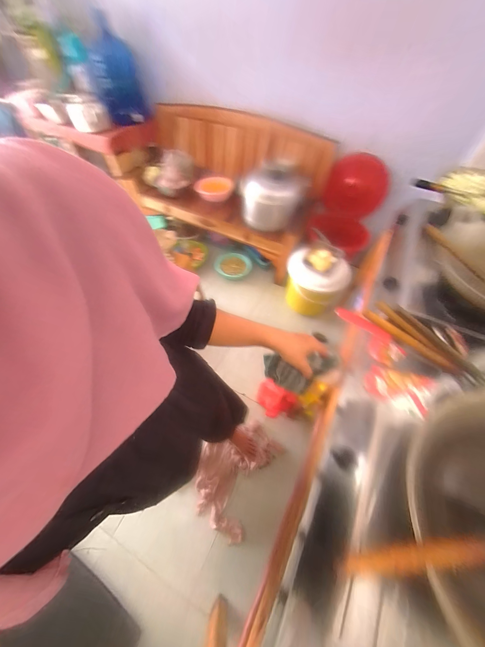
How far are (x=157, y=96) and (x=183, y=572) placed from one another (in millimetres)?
2564

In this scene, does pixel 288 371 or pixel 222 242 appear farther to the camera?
pixel 222 242

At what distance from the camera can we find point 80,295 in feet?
0.464

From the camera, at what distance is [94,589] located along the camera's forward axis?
2.622 feet

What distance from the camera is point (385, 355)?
652 millimetres

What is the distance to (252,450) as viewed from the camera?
1.109 metres

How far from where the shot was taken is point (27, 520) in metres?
0.130

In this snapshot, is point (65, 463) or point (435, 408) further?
point (435, 408)

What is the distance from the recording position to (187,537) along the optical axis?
3.297 feet

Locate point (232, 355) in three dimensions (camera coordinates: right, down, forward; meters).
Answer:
(-0.055, 0.177, 1.251)

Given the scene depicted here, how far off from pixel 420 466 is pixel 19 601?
500mm

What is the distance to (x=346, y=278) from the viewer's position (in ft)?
4.124

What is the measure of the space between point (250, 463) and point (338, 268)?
113.3 centimetres

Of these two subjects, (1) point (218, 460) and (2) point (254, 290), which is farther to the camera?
(2) point (254, 290)

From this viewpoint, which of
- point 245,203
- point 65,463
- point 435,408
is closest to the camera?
point 65,463

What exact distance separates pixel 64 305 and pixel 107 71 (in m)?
2.103

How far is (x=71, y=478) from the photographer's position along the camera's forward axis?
0.484 ft

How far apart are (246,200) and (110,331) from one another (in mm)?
1375

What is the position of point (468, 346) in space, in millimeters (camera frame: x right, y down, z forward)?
(579, 59, 576)

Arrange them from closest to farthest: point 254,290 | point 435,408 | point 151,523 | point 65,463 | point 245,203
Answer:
point 65,463 → point 435,408 → point 151,523 → point 245,203 → point 254,290

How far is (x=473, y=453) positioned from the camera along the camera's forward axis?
14.72 inches

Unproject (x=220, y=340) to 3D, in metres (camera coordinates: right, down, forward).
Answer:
(-0.040, 0.031, 0.407)

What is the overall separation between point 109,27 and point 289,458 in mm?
2500
